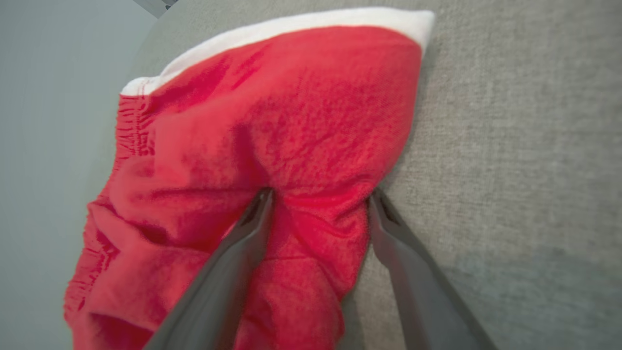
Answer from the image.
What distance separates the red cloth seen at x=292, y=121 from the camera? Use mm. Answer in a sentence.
The scene depth at the red cloth seen at x=292, y=121 is 85 mm.

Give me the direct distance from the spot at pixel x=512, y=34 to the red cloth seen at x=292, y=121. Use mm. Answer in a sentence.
The spot at pixel x=512, y=34 and the red cloth seen at x=292, y=121 sit about 86 mm from each other.

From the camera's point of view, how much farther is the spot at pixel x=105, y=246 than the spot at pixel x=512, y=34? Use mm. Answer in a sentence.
The front-to-back separation from the spot at pixel x=512, y=34 back to the spot at pixel x=105, y=246 is 37 mm.

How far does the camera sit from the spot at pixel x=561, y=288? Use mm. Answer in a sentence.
From the look of it, the spot at pixel x=561, y=288 is 61 mm from the camera.

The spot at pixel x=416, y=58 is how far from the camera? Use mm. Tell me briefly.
The depth of the spot at pixel x=416, y=58 is 82 mm.

